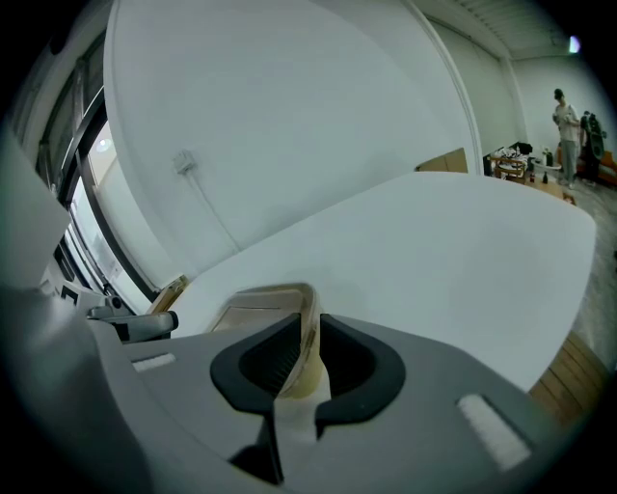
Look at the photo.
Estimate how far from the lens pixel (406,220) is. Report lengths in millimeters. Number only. 276
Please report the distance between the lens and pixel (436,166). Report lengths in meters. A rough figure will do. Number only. 0.68
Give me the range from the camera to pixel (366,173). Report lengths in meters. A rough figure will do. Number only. 0.66
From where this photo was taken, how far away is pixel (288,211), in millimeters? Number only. 671
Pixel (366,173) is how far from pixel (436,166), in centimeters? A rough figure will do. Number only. 53
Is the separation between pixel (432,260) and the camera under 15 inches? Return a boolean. true
